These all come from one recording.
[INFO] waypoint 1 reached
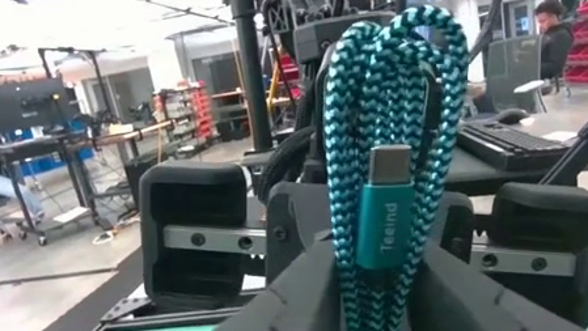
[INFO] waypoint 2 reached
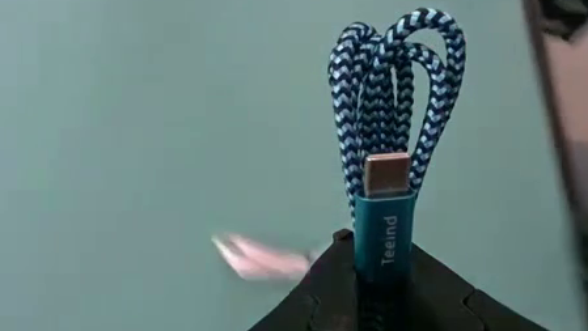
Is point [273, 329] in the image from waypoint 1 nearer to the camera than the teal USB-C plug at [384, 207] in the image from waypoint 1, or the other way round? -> Point [273, 329] in the image from waypoint 1
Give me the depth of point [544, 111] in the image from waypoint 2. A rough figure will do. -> Roughly 37 cm
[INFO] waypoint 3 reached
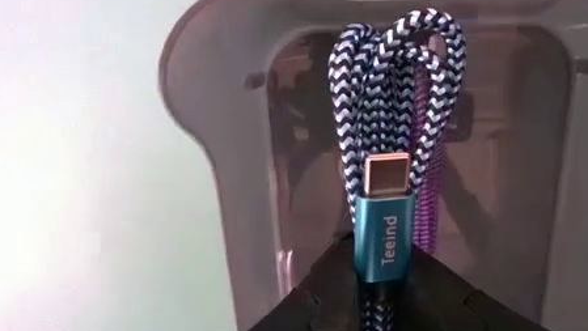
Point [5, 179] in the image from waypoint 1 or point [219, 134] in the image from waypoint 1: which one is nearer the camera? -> Point [5, 179] in the image from waypoint 1
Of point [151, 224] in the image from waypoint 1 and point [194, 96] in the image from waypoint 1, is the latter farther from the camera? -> Yes
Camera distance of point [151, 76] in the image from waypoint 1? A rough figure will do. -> Roughly 547 cm
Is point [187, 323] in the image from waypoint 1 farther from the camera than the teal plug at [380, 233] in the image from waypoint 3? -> Yes
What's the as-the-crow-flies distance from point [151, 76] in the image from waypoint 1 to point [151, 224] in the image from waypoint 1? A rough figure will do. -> Roughly 568 cm
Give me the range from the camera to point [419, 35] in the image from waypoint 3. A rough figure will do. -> Roughly 8 cm
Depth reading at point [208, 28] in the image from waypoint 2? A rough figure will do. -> Roughly 37 cm
